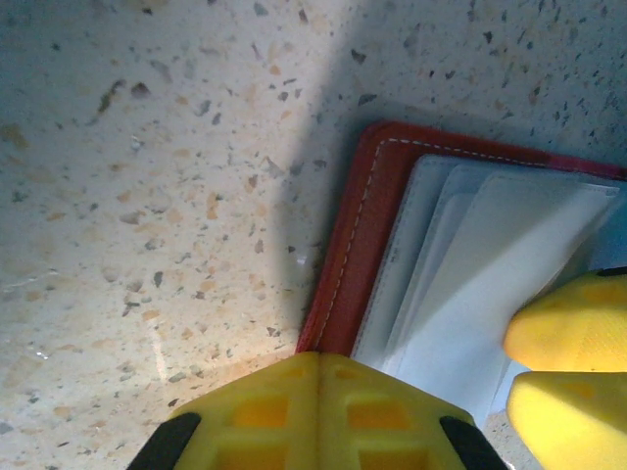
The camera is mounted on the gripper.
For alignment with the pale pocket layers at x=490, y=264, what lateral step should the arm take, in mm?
46 mm to the right
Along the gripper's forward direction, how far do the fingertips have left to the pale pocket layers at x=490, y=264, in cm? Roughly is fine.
2 cm
